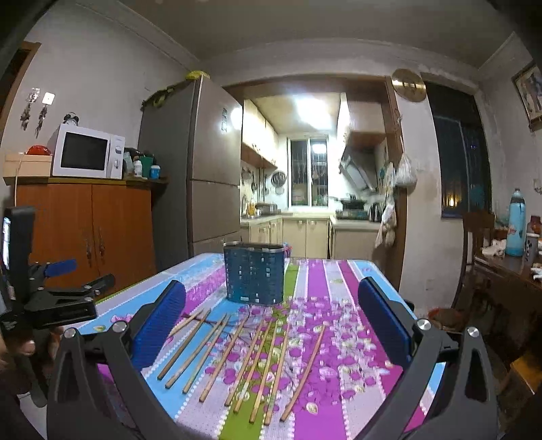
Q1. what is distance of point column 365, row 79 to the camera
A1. 1340 mm

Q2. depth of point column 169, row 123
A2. 1117 mm

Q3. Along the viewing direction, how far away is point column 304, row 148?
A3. 3753 mm

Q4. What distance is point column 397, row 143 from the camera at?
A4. 1351 mm

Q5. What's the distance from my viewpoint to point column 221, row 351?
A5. 298 mm

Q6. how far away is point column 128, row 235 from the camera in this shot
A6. 909 mm

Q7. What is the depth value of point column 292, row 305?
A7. 478 mm

